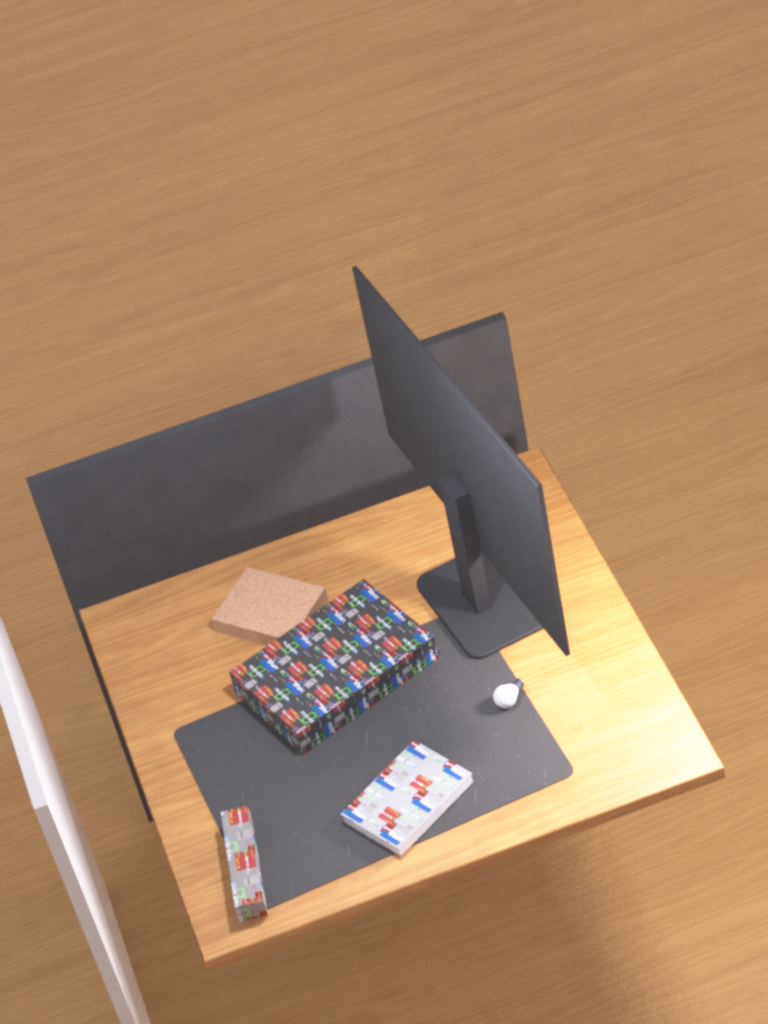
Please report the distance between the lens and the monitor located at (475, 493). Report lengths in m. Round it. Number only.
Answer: 4.2
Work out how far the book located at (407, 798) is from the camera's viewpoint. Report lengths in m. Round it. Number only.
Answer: 4.1
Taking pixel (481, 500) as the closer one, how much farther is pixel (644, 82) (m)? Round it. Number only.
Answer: 2.4
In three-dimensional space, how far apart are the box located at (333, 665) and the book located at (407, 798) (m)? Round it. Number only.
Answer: 0.3
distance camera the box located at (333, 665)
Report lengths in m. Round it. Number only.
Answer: 4.3
